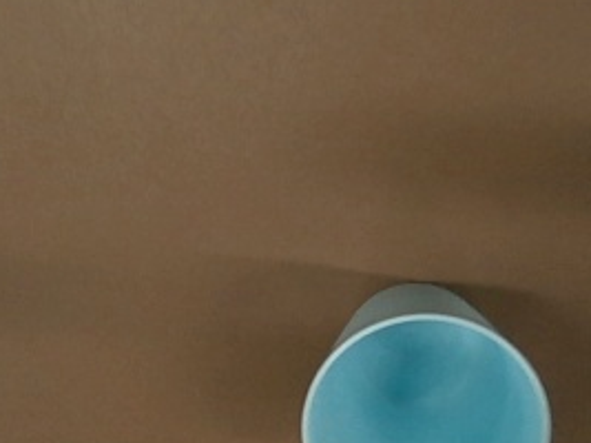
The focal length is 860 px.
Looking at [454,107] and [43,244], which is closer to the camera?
[454,107]

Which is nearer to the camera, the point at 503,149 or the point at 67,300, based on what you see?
the point at 503,149

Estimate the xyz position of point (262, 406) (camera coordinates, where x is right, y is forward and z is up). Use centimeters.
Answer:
(-1.3, 35.2, -7.6)

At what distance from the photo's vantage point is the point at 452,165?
329mm

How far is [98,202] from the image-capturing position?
34.3 cm

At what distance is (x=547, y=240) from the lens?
1.086ft

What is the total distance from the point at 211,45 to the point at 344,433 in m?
0.152

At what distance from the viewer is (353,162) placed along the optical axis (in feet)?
1.090

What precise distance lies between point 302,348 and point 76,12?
0.156 metres

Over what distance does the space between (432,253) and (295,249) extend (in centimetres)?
5.4

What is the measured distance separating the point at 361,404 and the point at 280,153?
0.102m

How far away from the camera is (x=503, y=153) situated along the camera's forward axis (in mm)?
327

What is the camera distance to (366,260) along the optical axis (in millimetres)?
338

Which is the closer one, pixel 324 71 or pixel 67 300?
pixel 324 71

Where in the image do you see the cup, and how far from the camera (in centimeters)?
(426,413), 34.0 centimeters

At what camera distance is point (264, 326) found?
0.346 meters

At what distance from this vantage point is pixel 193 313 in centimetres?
34.7

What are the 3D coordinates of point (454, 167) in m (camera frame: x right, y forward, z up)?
(0.062, 0.329, 0.021)
